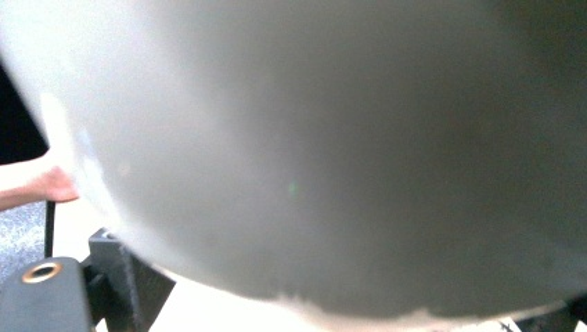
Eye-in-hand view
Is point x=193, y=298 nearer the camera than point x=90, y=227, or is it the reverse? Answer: point x=193, y=298
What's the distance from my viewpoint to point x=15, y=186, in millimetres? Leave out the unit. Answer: 349
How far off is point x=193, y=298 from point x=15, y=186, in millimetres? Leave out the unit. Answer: 263
